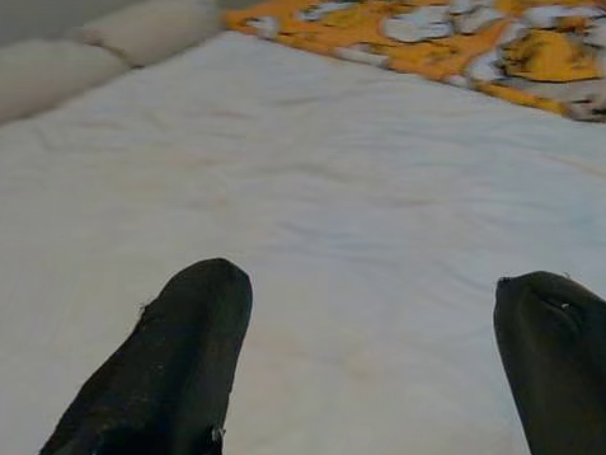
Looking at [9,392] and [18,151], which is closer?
[9,392]

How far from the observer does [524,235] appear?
416 millimetres

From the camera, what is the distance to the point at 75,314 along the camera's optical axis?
472mm

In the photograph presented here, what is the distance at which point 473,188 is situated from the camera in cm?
48.2

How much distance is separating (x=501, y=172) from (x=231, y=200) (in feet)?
0.914

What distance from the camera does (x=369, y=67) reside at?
792 mm

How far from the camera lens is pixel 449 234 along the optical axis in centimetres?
43.8

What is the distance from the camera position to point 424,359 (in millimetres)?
341

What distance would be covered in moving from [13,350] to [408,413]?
0.340 meters

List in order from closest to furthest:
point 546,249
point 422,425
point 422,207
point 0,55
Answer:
1. point 422,425
2. point 546,249
3. point 422,207
4. point 0,55

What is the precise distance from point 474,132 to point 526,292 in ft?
1.676

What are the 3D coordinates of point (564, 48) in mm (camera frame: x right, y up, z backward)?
(320, 218, -628)

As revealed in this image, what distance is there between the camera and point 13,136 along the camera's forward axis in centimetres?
92.3

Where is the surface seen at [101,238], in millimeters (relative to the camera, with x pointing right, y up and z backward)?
(-216, -13, -573)

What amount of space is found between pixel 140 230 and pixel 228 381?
50.3 cm

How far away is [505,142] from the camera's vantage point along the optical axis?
1.744 ft

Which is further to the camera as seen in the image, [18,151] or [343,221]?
[18,151]

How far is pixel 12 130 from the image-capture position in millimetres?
949

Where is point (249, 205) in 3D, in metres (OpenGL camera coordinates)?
(-0.055, 0.022, -0.555)

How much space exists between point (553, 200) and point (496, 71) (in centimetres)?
26.6

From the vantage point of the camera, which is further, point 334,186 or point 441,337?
point 334,186

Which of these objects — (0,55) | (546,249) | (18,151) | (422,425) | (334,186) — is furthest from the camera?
(0,55)

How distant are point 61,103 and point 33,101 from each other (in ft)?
0.167
